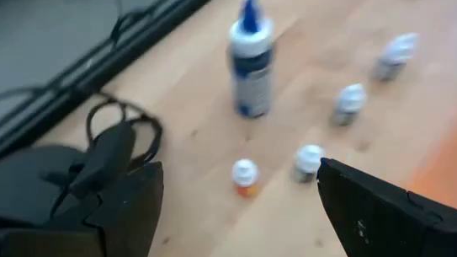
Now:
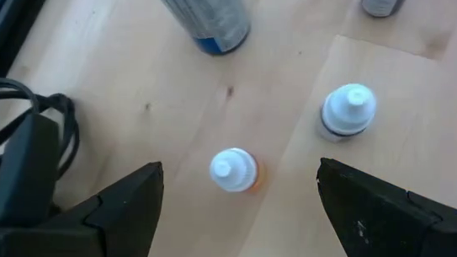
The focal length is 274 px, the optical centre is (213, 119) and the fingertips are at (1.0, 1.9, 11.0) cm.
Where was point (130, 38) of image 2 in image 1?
[196, 89]
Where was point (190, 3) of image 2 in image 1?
[248, 85]
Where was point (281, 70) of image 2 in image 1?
[280, 136]
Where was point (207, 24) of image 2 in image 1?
[250, 98]
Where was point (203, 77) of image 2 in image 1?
[233, 126]
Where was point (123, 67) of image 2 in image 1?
[186, 105]
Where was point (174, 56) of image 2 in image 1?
[220, 109]
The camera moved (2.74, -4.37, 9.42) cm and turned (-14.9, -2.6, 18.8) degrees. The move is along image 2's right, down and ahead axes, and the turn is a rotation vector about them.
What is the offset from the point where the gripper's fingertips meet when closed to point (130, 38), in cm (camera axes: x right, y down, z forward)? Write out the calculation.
Same point in image 1: (196, 89)
Lens distortion: small
Corrected for the turn = (196, 89) rotated by (14.9, 2.6, -18.8) degrees = (186, 20)
Parallax in x = 186 - 130 = 56 px
Pixels from centre = 186 - 213 = -27 px
Depth = (focal length * move right - pixels from centre * move ahead) / parallax = (274 * 2.74 - (-27) * 9.42) / 56 = (750.76 - (-254.34)) / 56 = 1005.1 / 56 = 17.9 cm
Right of the camera = (x - centre x) * depth / focal length = (130 - 213) * 17.9 / 274 = -5.4 cm
Down from the camera = (y - centre y) * depth / focal length = (38 - 119) * 17.9 / 274 = -5.3 cm
Offset = (right, down, depth) - fingertips = (-5.4, -5.3, 17.9) - (1.0, 1.9, 11.0) = (-6.4, -7.2, 6.9) cm
Between the fingers? no
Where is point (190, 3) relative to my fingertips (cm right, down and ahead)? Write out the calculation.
Same point in image 1: (248, 85)
Lens distortion: small
Corrected for the turn = (248, 85) rotated by (14.9, 2.6, -18.8) degrees = (237, -3)
Parallax in x = 237 - 190 = 47 px
Pixels from centre = 237 - 213 = 24 px
Depth = (focal length * move right - pixels from centre * move ahead) / parallax = (274 * 2.74 - 24 * 9.42) / 47 = (750.76 - 226.08) / 47 = 524.68 / 47 = 11.2 cm
Right of the camera = (x - centre x) * depth / focal length = (190 - 213) * 11.2 / 274 = -0.9 cm
Down from the camera = (y - centre y) * depth / focal length = (3 - 119) * 11.2 / 274 = -4.7 cm
Offset = (right, down, depth) - fingertips = (-0.9, -4.7, 11.2) - (1.0, 1.9, 11.0) = (-1.9, -6.6, 0.2) cm
Between the fingers? no
